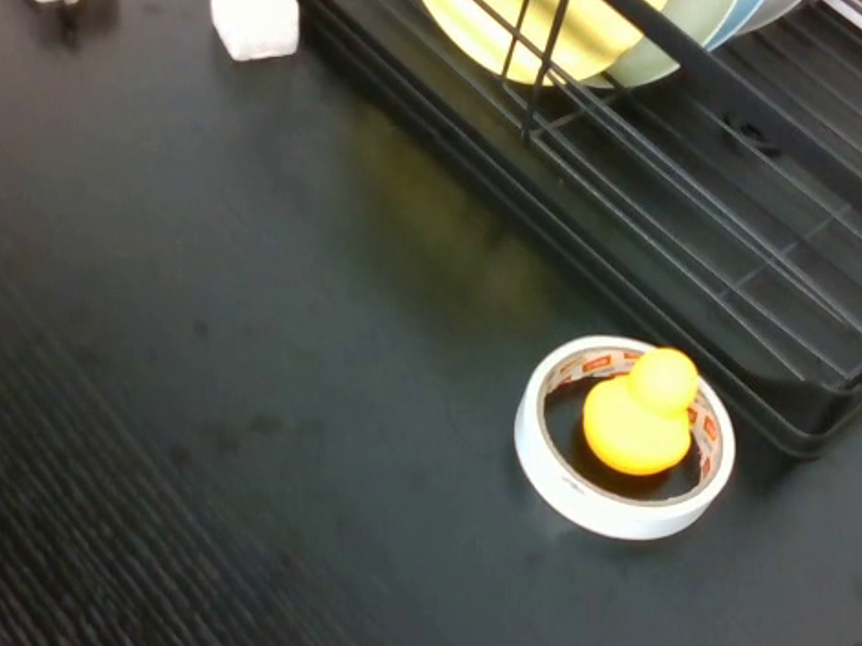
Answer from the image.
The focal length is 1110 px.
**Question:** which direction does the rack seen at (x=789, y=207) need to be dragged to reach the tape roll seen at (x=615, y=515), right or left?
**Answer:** Left.

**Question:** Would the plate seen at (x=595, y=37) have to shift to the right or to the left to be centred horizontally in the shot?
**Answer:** Left.

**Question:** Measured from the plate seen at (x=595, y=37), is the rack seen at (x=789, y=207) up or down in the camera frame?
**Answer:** Down.

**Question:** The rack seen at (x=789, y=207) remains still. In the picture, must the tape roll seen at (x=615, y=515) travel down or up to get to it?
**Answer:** Up.

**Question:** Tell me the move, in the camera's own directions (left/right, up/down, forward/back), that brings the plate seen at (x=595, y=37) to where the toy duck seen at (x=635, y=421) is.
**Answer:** Right by 0.8 centimetres, then down by 18.8 centimetres, then back by 8.7 centimetres.

